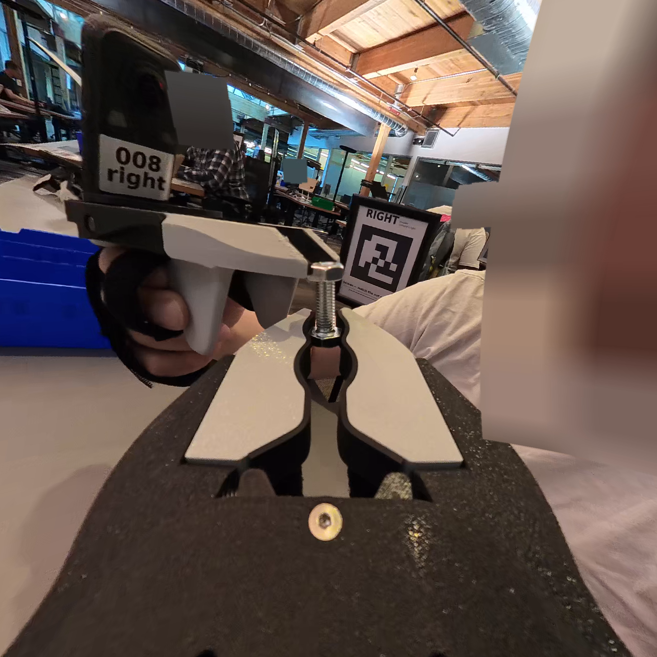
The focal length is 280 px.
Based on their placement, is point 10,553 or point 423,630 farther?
point 10,553

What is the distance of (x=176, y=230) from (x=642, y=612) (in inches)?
14.70

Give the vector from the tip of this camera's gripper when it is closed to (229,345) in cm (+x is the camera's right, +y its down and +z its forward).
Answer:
(-11.0, 2.7, 16.5)

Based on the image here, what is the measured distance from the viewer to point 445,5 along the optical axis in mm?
3257

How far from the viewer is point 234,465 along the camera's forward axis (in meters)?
0.062

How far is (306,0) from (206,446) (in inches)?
243.38

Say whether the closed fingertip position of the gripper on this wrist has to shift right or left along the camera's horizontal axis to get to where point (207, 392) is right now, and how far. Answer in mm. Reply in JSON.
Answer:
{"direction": "left", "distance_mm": 34}

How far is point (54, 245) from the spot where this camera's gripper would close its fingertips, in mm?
595

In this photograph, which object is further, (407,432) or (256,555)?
(407,432)

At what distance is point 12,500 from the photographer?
0.755ft

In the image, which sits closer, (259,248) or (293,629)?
(293,629)

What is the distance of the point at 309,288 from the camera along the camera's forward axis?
316.0 centimetres

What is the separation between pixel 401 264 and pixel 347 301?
0.672 feet

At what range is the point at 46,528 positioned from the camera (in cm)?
22.1

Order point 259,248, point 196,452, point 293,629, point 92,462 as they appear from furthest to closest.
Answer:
point 92,462, point 259,248, point 196,452, point 293,629

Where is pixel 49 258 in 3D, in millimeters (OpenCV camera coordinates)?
(-488, -123, 482)

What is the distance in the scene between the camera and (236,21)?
13.737 feet

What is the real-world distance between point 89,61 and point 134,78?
1.8cm

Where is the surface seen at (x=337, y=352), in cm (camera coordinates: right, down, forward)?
(1.5, 3.7, 42.8)

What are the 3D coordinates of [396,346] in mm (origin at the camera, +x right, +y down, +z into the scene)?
(25, 7, 101)

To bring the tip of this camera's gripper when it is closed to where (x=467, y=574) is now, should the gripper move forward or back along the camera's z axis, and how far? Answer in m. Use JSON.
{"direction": "back", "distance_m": 0.101}

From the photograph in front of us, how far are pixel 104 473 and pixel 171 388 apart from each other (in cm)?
12.9

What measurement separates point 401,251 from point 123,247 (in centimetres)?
69.2

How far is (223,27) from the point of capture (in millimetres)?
4158

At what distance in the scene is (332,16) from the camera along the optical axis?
12.246 ft

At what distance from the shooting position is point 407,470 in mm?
63

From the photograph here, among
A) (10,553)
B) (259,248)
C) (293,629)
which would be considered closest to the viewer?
(293,629)
